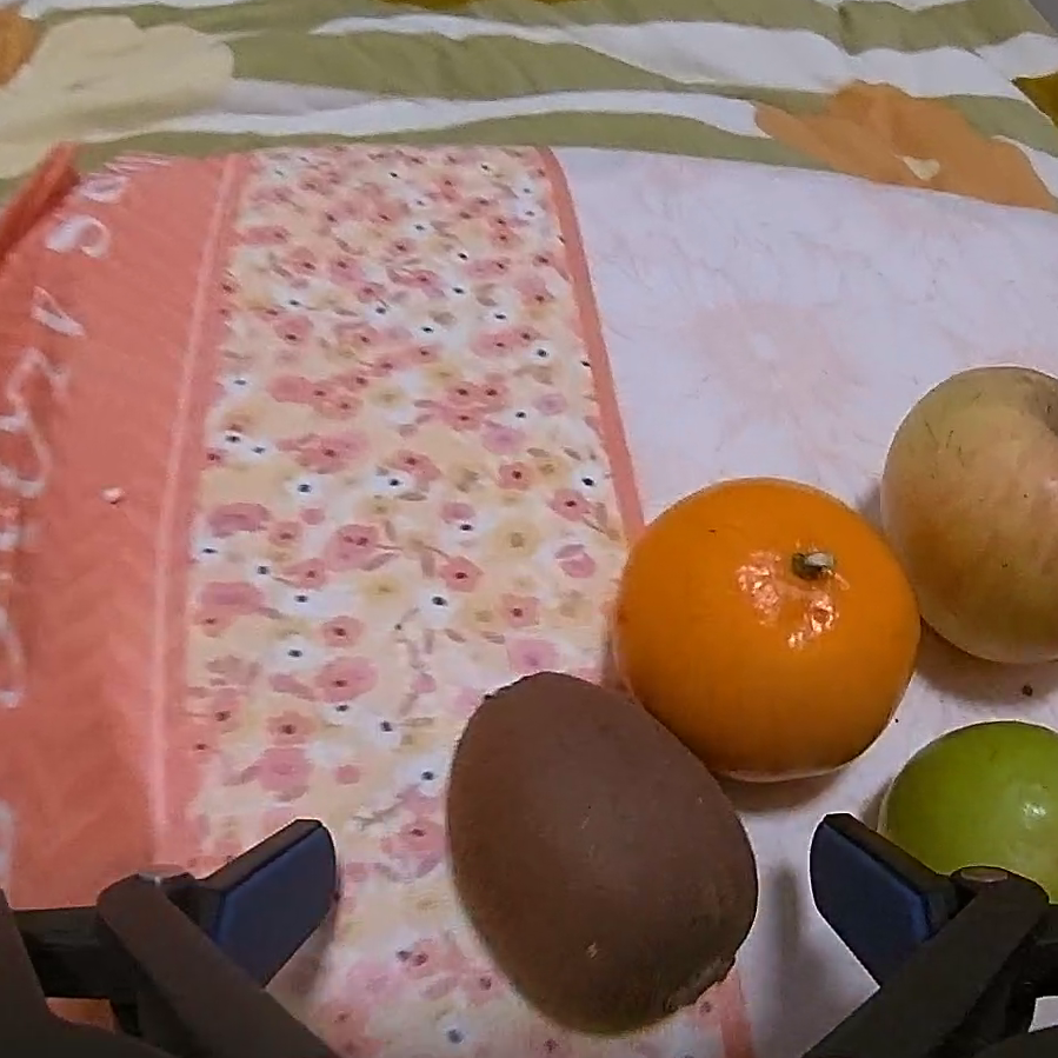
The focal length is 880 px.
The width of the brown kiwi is 4.9 centimeters.
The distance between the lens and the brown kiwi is 14.0 centimeters.
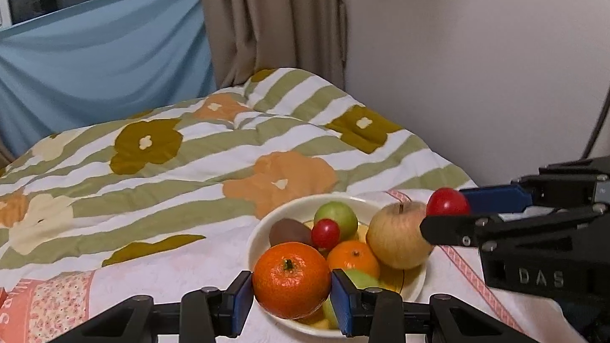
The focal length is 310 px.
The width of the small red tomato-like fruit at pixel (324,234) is 3.1 centimeters.
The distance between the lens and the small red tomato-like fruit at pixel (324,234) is 32.5 centimeters.
